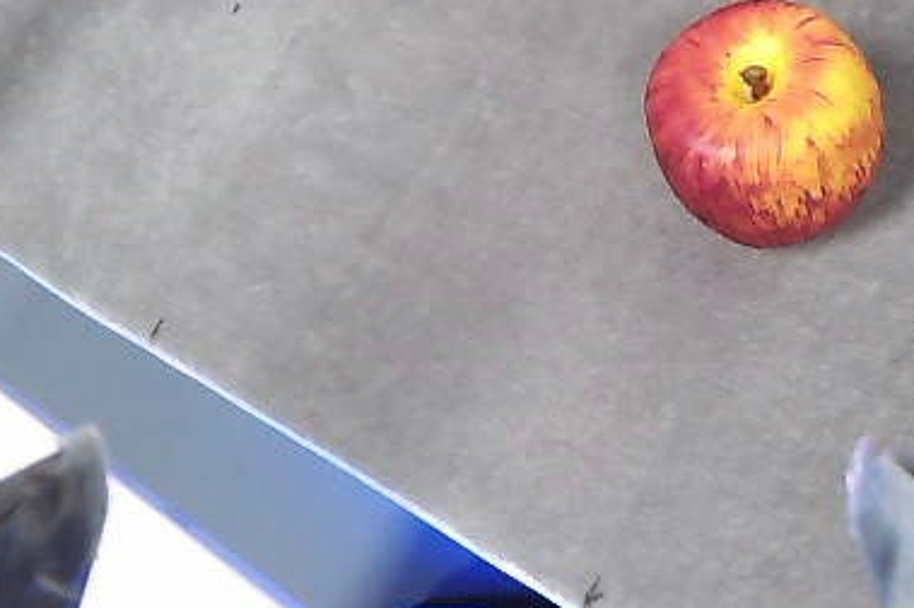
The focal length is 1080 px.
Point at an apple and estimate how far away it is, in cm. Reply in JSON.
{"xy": [765, 121], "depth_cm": 31.4}
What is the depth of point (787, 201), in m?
0.322
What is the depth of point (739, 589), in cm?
33.1
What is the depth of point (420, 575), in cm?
118.5
